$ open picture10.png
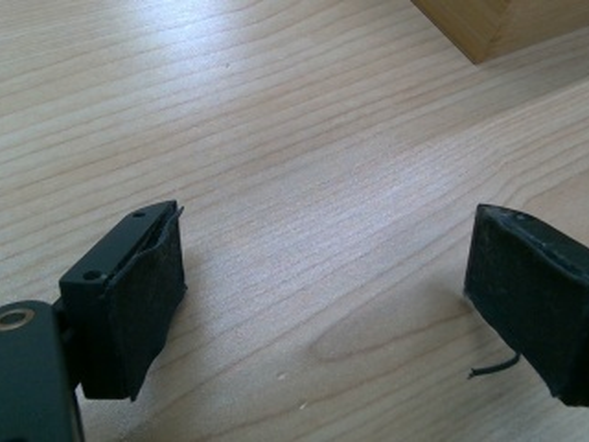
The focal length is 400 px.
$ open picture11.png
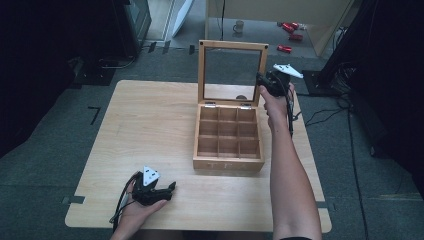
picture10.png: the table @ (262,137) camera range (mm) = 129
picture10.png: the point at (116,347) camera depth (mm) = 62
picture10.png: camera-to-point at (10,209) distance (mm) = 112
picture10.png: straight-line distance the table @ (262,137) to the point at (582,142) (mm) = 107
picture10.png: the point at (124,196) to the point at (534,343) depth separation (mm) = 44
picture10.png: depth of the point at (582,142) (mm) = 134
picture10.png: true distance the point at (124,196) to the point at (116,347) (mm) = 64
